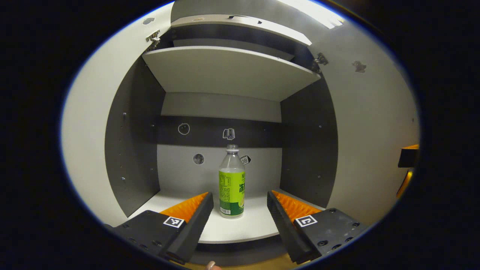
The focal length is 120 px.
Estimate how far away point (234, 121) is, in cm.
44.2
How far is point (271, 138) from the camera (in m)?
0.472
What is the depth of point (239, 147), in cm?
43.7
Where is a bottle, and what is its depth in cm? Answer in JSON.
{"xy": [231, 182], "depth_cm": 23.7}
